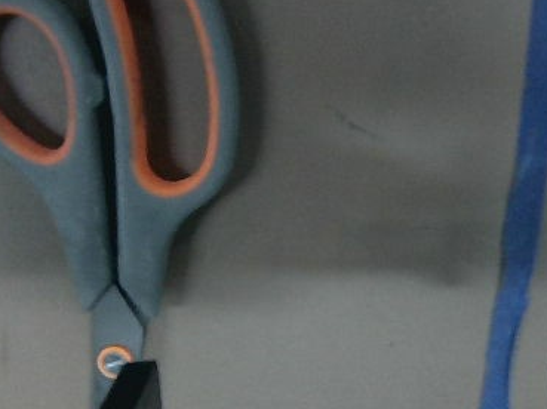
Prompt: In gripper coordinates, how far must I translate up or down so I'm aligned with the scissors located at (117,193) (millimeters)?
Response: Shift 32 mm up.

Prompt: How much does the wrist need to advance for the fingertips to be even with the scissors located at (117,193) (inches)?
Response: The scissors located at (117,193) is 2.1 in ahead.

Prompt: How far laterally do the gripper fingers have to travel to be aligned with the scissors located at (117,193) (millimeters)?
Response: Roughly 69 mm to the left.

